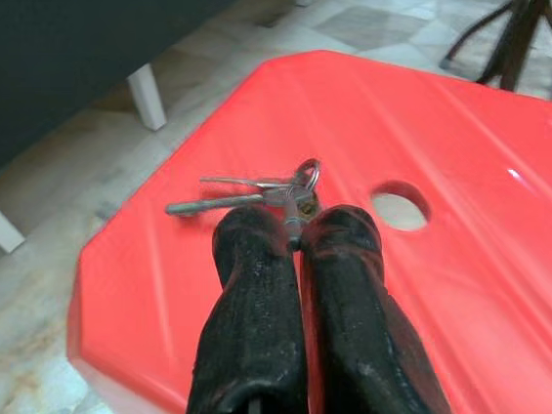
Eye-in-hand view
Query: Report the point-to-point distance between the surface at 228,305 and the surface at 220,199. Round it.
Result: Between the surface at 228,305 and the surface at 220,199, the distance is 13 centimetres.
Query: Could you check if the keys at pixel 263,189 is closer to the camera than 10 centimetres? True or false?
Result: False.
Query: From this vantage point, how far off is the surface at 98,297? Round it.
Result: The distance from the camera to the surface at 98,297 is 17 centimetres.
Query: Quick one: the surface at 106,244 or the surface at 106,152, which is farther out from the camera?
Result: Of the surface at 106,152 and the surface at 106,244, the one with the larger depth is the surface at 106,152.
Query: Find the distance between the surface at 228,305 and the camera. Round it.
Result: Relative to the camera, the surface at 228,305 sits at a depth of 6 centimetres.
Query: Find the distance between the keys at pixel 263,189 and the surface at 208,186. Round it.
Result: The distance of the keys at pixel 263,189 from the surface at 208,186 is about 3 centimetres.
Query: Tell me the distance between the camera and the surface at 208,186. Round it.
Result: The range from the camera to the surface at 208,186 is 21 centimetres.
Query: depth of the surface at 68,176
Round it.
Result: The distance between the camera and the surface at 68,176 comes out to 83 centimetres.
